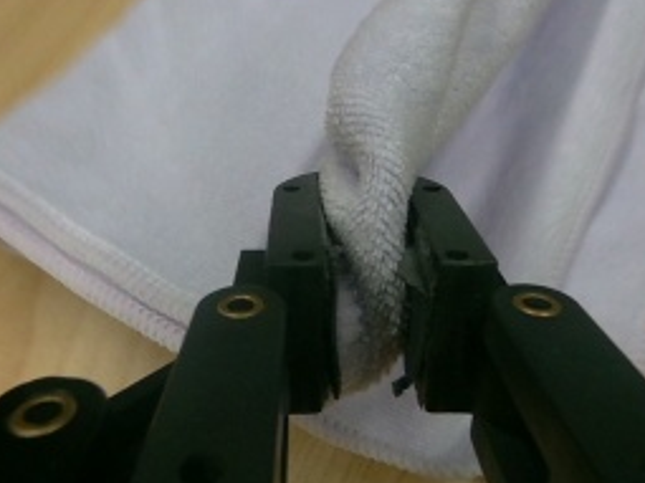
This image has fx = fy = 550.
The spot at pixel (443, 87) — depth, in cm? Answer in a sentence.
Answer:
In this image, the depth of the spot at pixel (443, 87) is roughly 13.1 cm.
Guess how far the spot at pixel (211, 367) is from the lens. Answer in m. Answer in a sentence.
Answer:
The camera is separated from the spot at pixel (211, 367) by 0.065 m.
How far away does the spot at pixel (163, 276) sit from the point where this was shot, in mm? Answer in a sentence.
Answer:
The distance from the camera to the spot at pixel (163, 276) is 152 mm.
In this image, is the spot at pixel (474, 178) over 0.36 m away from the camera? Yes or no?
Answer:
No.
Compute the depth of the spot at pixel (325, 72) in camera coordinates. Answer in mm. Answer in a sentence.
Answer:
In this image, the depth of the spot at pixel (325, 72) is roughly 194 mm.
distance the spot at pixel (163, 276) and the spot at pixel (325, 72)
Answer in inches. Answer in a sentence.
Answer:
In the real scene, the spot at pixel (163, 276) and the spot at pixel (325, 72) are separated by 3.7 in, point to point.
